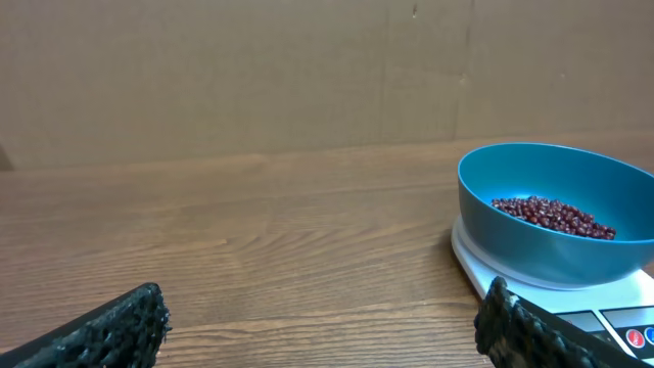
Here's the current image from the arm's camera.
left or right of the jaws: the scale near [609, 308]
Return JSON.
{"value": "right"}
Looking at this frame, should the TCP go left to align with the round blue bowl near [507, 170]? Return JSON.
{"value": false}
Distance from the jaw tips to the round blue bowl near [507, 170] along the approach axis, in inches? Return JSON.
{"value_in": 10.6}
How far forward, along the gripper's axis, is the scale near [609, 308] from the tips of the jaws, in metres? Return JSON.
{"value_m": 0.128}
